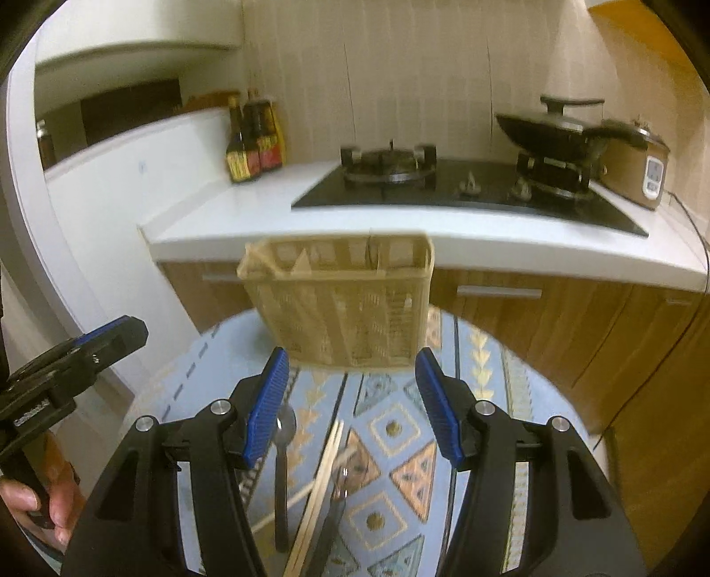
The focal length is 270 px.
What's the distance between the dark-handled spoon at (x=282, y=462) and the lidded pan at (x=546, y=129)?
roughly 686 millimetres
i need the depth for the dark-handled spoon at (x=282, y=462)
roughly 236 millimetres
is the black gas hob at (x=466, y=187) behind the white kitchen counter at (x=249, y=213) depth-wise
no
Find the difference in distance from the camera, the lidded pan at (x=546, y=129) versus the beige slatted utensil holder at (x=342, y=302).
roughly 123 millimetres
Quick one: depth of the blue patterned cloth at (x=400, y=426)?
roughly 255 millimetres
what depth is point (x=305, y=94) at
roughly 741 millimetres
